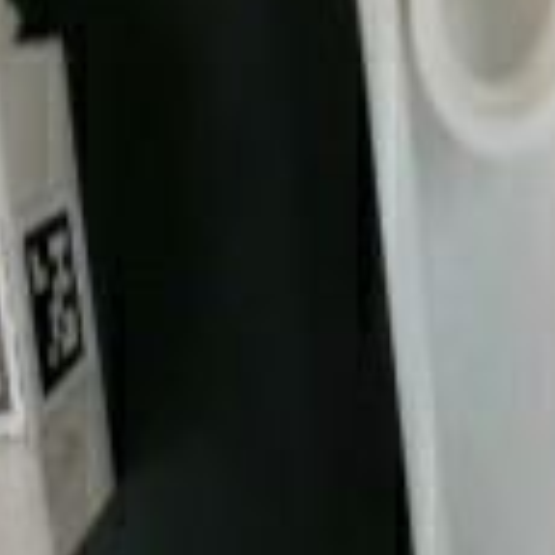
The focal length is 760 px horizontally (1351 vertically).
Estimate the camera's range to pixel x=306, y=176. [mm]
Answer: about 172 millimetres
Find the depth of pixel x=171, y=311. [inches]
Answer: about 7.2 inches
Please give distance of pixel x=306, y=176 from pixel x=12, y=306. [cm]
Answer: about 6.3 centimetres
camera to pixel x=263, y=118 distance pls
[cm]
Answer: about 17.2 centimetres
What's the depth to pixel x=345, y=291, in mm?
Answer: about 173 millimetres
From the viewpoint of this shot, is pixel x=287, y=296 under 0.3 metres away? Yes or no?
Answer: yes
